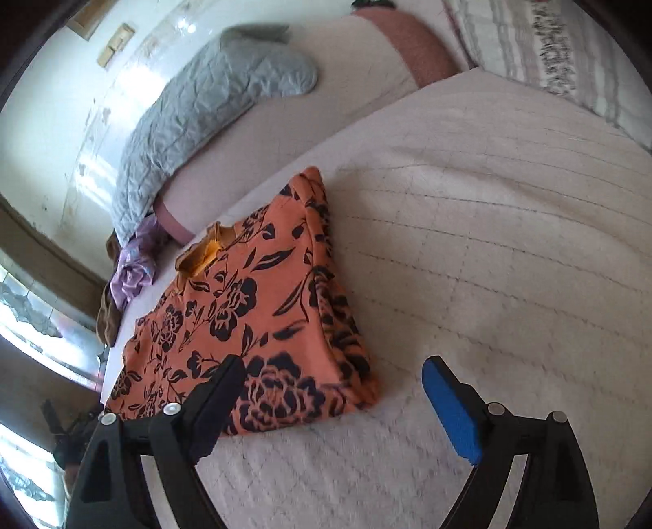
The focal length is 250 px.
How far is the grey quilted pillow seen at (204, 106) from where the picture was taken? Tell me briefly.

Its depth is about 0.321 meters.

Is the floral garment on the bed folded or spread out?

Folded

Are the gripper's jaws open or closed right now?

Open

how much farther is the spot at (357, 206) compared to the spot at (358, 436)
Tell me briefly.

About 0.120 meters further away.

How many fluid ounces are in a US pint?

There are 16 US fluid ounces in a US pint.

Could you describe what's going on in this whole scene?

A black gripper with a touch of blue on one jaw reaches over a pale, quilted bed cover. An orange cloth with a black floral pattern lies on it, with pillows and a crumpled purple cloth farther back.

